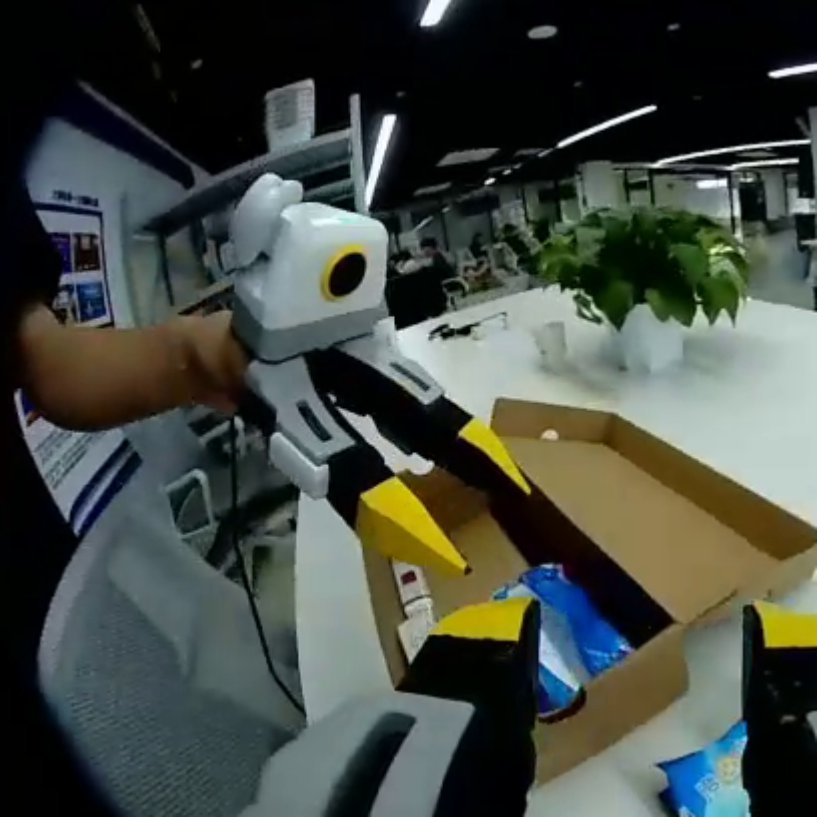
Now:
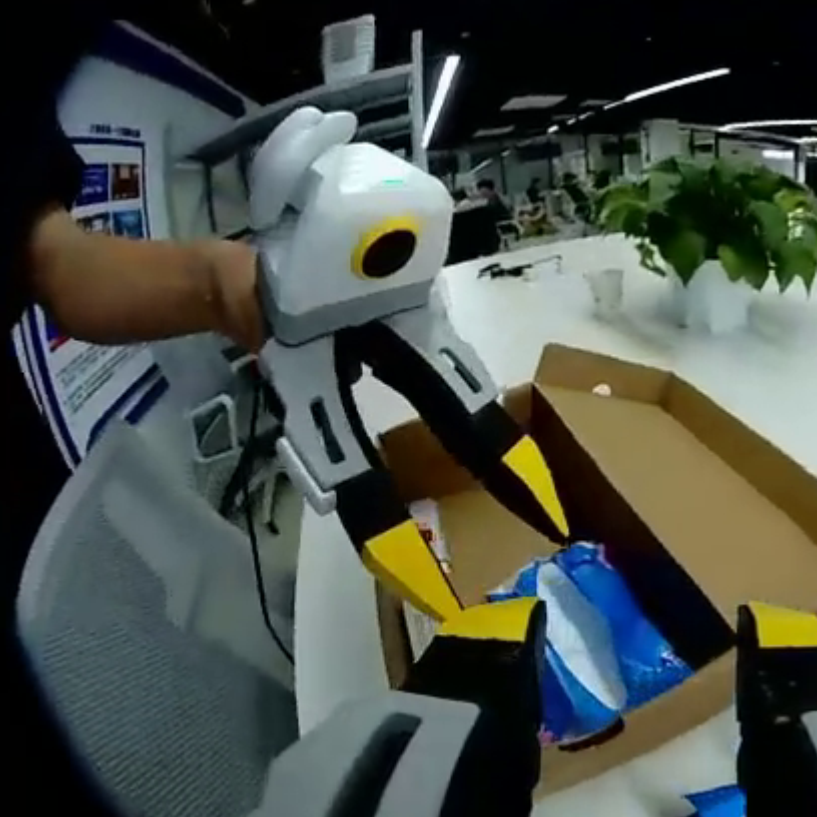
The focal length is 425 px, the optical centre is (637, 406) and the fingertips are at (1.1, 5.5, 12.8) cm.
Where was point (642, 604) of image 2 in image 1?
[598, 607]
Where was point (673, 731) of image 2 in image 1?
[640, 710]
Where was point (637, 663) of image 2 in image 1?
[597, 652]
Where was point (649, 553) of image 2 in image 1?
[601, 567]
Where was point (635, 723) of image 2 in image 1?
[595, 694]
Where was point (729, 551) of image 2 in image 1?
[671, 558]
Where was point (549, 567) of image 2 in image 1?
[518, 588]
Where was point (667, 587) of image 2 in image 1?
[618, 592]
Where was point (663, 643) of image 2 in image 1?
[620, 637]
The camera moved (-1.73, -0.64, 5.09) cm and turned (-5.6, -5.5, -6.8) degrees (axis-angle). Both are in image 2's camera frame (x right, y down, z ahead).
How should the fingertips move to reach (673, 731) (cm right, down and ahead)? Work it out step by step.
In image 1: (640, 710)
Lens distortion: too large to triangulate
Estimated depth ≈ 17.2 cm
Right of the camera ≈ 1.9 cm
Down from the camera ≈ 16.9 cm
From the fingertips = (right, down, depth) - fingertips = (1.9, 16.9, 17.2) - (1.1, 5.5, 12.8) = (0.8, 11.4, 4.4) cm
Would the fingertips close on that exact spot? no
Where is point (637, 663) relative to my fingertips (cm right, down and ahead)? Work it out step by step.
In image 1: (597, 652)
Lens distortion: large, but it mostly cancels out here
Corrected for the turn = (597, 652) rotated by (5.6, 5.5, 6.8) degrees = (614, 594)
Shift in y = 594 - 663 = -69 px
Pixels from centre = 594 - 406 = 188 px
Depth = (focal length × move down - pixels from centre × move ahead) / shift = (425 × (-0.64) - 188 × 5.09) / (-69) = (-272 - 956.92) / (-69) = -1228.92 / (-69) = 17.8 cm
Right of the camera ≈ 0.0 cm
Down from the camera ≈ 12.4 cm
From the fingertips = (right, down, depth) - fingertips = (0.0, 12.4, 17.8) - (1.1, 5.5, 12.8) = (-1.1, 6.9, 5.0) cm
Would the fingertips close on that exact spot? no
